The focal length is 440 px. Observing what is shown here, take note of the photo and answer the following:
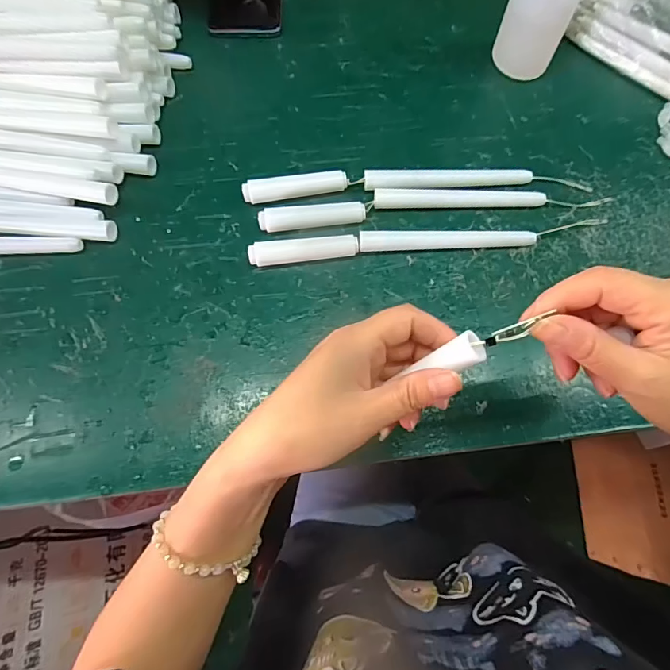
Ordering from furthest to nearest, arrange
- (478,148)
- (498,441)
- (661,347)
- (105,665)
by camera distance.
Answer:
(478,148) > (498,441) > (105,665) > (661,347)

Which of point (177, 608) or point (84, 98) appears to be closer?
point (177, 608)

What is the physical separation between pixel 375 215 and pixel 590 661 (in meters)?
0.336

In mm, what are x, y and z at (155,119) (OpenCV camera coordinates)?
(-164, -198, 417)

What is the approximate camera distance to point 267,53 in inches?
17.54

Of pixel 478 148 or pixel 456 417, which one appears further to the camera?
pixel 478 148

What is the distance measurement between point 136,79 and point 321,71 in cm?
17.0

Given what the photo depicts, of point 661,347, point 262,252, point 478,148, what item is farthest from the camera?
point 478,148

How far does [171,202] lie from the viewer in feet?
1.311

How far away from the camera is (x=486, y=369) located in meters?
0.347

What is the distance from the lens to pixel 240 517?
0.807ft

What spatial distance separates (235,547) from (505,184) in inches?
14.08

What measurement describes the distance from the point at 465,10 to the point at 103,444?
53.7 cm

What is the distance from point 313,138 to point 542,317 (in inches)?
11.83

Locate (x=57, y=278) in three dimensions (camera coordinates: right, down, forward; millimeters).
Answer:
(-229, -47, 385)

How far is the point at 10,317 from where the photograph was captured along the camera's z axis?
0.374 metres

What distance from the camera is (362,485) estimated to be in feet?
1.684

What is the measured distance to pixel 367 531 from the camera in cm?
49.5

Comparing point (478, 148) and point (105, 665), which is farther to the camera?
point (478, 148)

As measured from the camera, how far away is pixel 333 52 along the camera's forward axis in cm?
44.6

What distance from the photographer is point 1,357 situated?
0.363 metres

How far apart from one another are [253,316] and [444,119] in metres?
0.264

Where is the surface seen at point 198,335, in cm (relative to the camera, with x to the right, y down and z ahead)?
(-10.8, 0.0, 36.4)
